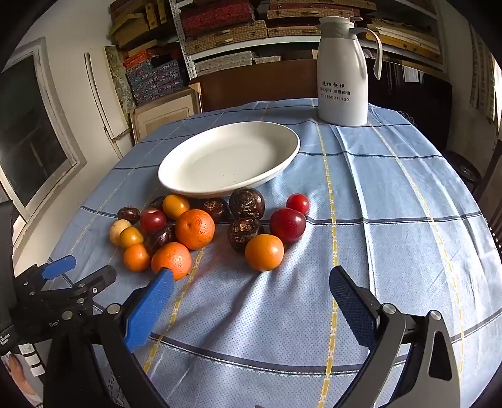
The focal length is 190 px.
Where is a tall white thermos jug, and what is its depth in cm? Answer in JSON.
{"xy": [342, 72], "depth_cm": 32.2}
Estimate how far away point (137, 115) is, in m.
1.19
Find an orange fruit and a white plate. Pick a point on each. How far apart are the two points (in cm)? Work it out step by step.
Orange fruit: pixel (194, 228), depth ≈ 20.3 cm
White plate: pixel (223, 159), depth ≈ 35.7 cm
Offset across the image ≈ 12.0 cm
Depth offset = 35.7 − 20.3 = 15.4 cm
Straight-line distance = √(offset across the image² + depth offset²) = √(12.0² + 15.4²) = 19.5 cm
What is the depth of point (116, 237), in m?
0.23
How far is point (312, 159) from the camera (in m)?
0.32
